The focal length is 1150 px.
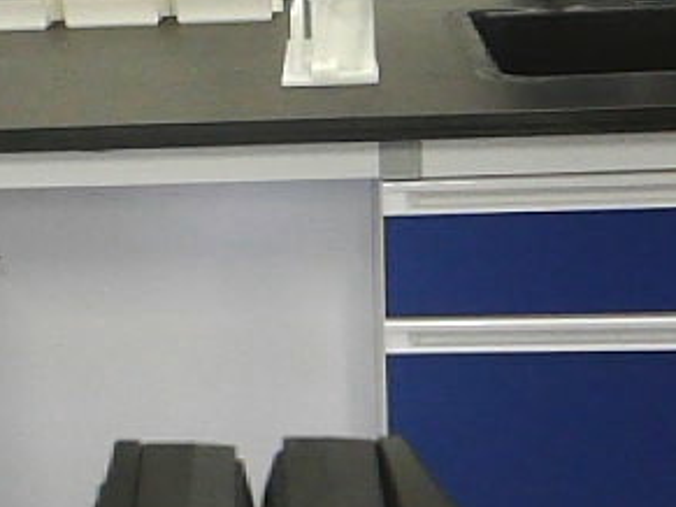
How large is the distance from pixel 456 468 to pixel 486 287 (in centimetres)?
19.7

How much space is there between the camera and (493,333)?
3.757ft

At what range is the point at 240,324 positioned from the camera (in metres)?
1.527

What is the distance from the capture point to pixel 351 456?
109 millimetres

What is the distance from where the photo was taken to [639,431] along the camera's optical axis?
3.848 ft

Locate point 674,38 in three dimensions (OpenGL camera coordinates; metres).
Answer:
(0.439, 0.283, -1.546)

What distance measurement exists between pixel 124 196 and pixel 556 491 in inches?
25.39

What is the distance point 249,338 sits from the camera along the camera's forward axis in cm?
153.3

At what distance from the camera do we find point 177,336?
153.4 cm

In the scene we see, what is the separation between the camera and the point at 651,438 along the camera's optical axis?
1.174 meters

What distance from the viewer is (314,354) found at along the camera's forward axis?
153.9 cm

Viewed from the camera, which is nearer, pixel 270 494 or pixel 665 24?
pixel 270 494

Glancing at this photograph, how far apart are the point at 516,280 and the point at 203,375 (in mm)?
571

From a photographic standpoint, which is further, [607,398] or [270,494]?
[607,398]

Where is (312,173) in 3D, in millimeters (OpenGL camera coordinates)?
(-24, 75, -1079)

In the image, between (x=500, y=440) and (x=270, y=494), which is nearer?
(x=270, y=494)

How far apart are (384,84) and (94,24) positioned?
22.43 inches

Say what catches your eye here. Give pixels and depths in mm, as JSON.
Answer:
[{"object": "rack", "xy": [335, 33], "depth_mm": 1173}]
